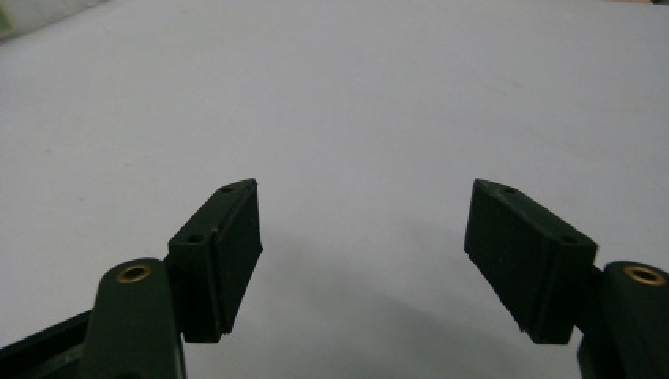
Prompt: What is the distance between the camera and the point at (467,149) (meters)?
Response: 0.174 meters.

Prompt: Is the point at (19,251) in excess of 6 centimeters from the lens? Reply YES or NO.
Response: YES.

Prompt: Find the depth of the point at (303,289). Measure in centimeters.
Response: 12.7 centimeters.

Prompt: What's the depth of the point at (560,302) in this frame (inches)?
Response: 2.7 inches.

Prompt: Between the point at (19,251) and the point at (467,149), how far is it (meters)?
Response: 0.209 meters.

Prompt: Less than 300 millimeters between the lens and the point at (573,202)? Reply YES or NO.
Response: YES.

